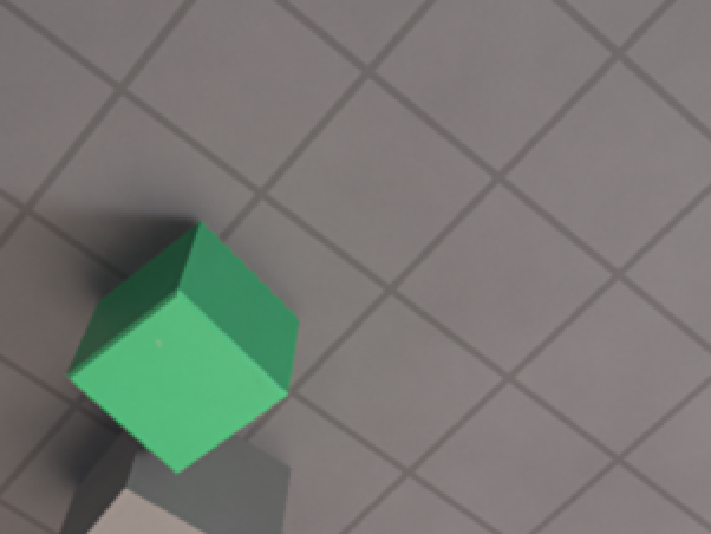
[request] Depth reading at the block at (187,350)? (in inches)
[reply] about 13.3 in
[request] Report the depth value at point (107,497). (in inches)
[reply] about 14.3 in
[request] Can you tell how far point (95,79) is from the camera? (in inches)
[reply] about 13.7 in
[request] Tell me how far into the scene point (660,197) sits, measured from the camera. (in inches)
[reply] about 14.0 in
